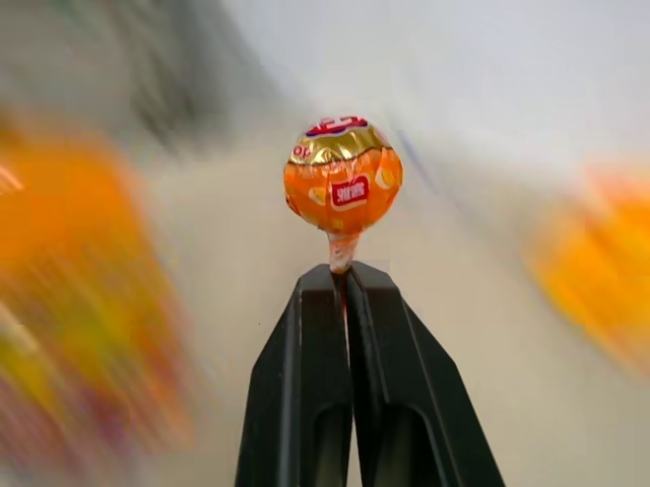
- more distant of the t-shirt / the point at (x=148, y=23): T-shirt not visible
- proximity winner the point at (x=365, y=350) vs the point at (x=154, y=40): The point at (x=365, y=350)
